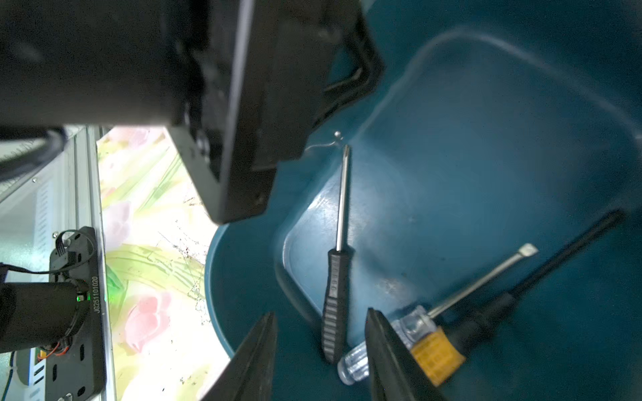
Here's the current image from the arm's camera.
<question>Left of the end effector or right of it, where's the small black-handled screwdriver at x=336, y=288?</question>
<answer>right</answer>
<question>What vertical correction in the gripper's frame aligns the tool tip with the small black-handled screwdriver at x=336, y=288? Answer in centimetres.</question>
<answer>down by 3.7 centimeters</answer>
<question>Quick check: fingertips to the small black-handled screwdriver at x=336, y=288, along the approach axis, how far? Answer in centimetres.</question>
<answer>5.4 centimeters</answer>
